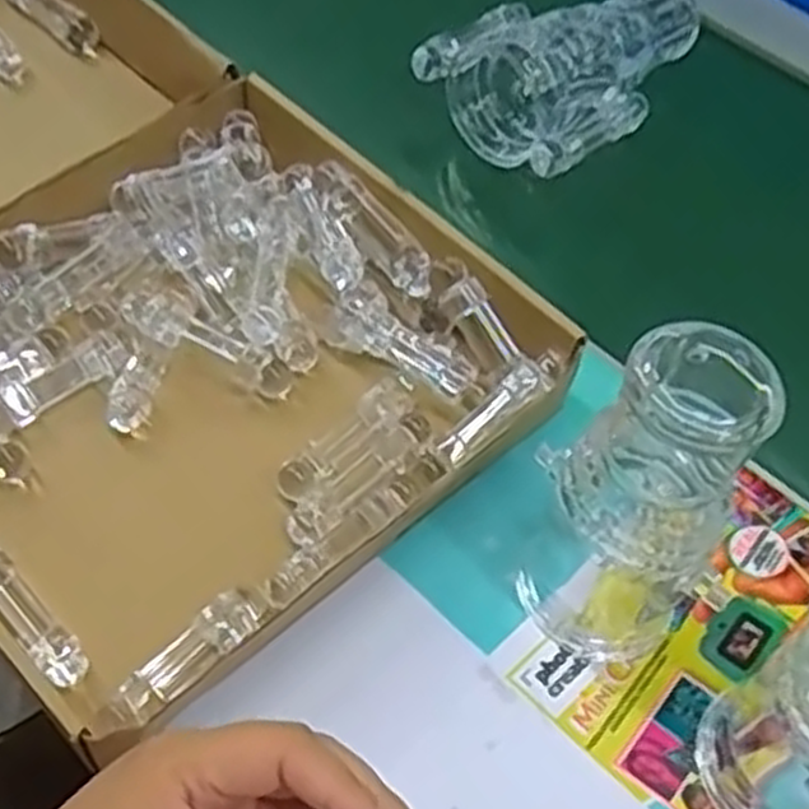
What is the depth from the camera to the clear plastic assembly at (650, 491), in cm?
42.1
